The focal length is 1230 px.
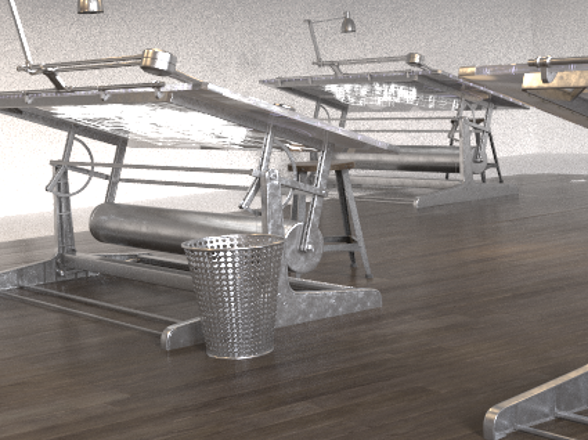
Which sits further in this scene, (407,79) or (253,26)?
(253,26)

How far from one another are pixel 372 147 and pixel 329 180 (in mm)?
5025

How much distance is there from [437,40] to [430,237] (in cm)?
543

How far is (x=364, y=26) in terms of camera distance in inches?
442

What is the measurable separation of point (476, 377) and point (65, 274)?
2744mm

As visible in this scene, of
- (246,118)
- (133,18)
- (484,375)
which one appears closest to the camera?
(484,375)

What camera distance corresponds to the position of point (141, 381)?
382 centimetres

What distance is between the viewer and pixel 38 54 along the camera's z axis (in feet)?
30.5

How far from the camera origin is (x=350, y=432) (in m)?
3.16

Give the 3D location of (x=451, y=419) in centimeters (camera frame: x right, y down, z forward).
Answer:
(41, 52, 322)

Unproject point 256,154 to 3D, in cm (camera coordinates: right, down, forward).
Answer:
(-32, -57, 1058)

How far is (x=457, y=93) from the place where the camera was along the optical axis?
8427mm

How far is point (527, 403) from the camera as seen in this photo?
313 cm

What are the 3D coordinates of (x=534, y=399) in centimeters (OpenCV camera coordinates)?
(61, 45, 314)

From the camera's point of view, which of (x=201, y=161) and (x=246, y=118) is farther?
(x=201, y=161)

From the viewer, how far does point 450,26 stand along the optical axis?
1189cm

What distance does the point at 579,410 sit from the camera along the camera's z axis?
3235mm

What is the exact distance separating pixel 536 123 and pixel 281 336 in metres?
8.84

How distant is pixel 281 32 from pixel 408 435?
25.8 feet

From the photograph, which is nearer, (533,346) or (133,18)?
(533,346)

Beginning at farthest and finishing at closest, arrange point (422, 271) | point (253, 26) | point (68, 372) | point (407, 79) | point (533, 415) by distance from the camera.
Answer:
point (253, 26) > point (407, 79) > point (422, 271) > point (68, 372) > point (533, 415)

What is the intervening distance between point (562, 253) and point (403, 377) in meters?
2.41

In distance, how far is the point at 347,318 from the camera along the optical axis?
4610 millimetres
